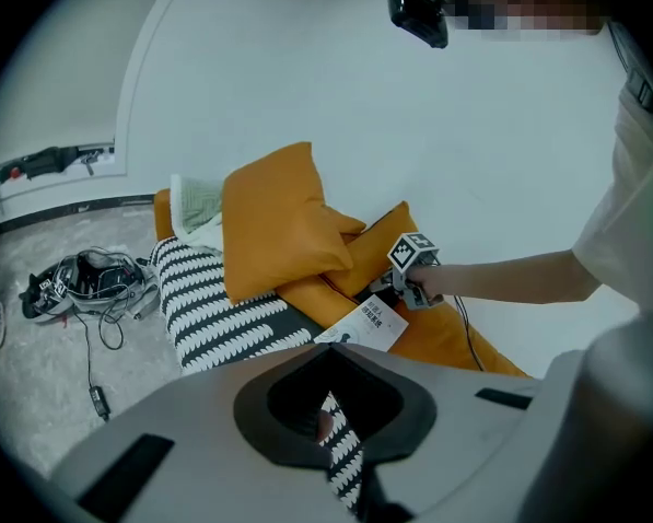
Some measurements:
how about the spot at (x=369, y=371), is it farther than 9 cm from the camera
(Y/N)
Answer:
N
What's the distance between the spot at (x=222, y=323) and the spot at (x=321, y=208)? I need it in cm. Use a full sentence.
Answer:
The distance from the spot at (x=222, y=323) to the spot at (x=321, y=208) is 43.6 cm.
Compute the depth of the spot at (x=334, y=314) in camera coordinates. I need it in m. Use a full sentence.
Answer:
The spot at (x=334, y=314) sits 0.541 m from the camera.
